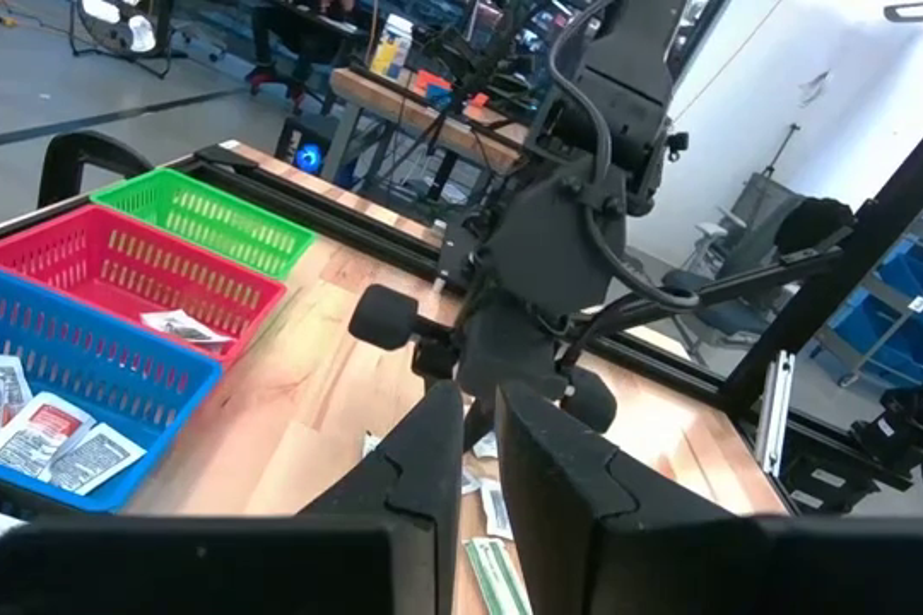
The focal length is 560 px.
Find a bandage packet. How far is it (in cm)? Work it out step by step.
Position in the image: (48, 426)
Edges: (16, 415), (55, 455)
Size in pixels = sqrt((55 - 16)**2 + (455 - 415)**2) = 56 px
True size ~ 2.9 cm
Depth = focal length * true size / size in pixels = 560 * 2.9 / 56 = 29.0 cm
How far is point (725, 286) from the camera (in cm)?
64.2
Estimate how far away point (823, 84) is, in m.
3.575
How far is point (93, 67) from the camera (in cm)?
327.2
